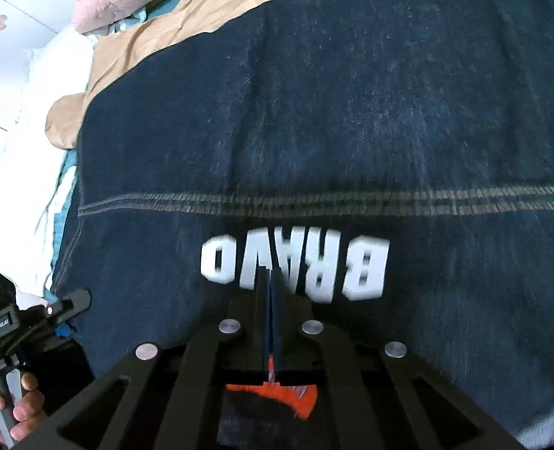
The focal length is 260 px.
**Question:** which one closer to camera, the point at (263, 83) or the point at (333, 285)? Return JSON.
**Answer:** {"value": "point at (333, 285)"}

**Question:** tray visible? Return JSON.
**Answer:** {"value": false}

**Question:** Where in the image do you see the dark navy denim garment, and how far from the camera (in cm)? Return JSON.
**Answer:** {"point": [353, 110], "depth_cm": 12}

